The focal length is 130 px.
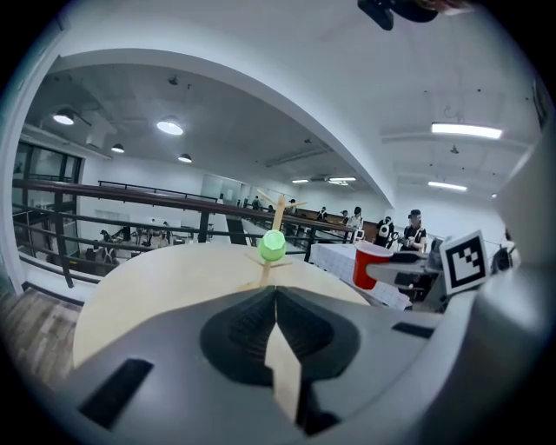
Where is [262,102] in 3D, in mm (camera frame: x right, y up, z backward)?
(-307, 2725, -2364)

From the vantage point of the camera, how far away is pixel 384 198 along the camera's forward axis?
134.07 inches

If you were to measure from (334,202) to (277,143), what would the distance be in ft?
12.38

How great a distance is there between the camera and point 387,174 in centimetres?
309.5

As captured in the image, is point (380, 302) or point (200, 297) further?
point (380, 302)

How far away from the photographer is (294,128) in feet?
10.56

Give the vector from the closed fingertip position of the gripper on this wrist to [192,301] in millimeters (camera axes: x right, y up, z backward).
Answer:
(-247, -170, -194)

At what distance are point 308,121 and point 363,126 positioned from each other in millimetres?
1650

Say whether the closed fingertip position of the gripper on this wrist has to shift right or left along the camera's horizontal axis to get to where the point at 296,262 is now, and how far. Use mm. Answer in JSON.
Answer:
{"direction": "right", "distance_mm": 120}

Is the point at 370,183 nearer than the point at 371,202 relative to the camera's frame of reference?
Yes

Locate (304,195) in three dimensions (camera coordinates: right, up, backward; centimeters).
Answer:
(153.8, 151.5, -700.5)

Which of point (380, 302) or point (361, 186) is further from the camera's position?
point (361, 186)

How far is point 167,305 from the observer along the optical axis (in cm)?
25.2

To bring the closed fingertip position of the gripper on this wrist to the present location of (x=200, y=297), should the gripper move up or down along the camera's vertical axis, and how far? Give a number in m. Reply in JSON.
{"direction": "down", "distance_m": 0.171}

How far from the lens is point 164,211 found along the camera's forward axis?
182.16 inches

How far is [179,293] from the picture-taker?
1.029 ft

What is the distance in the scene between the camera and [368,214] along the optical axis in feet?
16.57

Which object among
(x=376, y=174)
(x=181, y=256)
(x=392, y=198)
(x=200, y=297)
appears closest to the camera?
(x=200, y=297)

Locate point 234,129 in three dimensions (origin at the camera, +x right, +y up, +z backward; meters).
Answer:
(-1.327, 3.017, -3.599)

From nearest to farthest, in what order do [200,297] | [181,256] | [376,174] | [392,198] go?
[200,297]
[181,256]
[376,174]
[392,198]

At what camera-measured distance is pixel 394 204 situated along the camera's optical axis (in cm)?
423.0

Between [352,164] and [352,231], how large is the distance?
1229 mm

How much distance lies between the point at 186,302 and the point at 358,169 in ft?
9.39

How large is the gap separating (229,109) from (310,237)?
3.64 metres

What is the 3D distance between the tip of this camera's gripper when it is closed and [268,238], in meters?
0.18

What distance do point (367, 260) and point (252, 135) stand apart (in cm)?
486.9

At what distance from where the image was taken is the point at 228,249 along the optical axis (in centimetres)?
77.0
